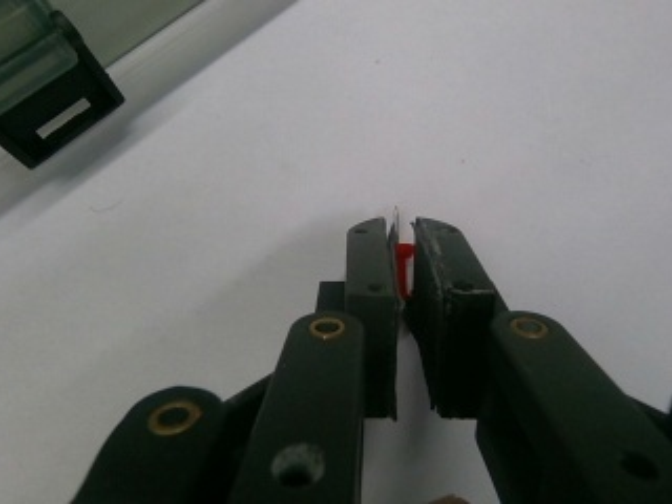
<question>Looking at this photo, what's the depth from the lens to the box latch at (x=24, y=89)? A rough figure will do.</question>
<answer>The distance between the lens and the box latch at (x=24, y=89) is 9 centimeters.</answer>
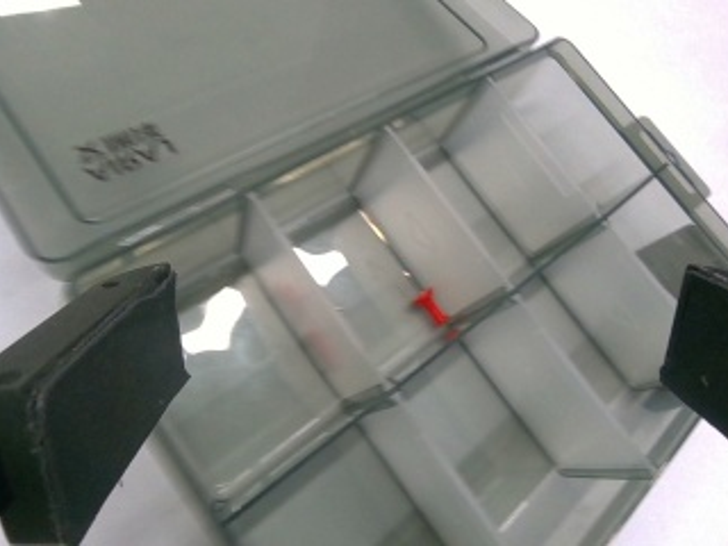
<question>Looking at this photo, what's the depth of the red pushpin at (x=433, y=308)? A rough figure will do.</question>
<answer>The distance between the lens and the red pushpin at (x=433, y=308) is 17 centimeters.</answer>
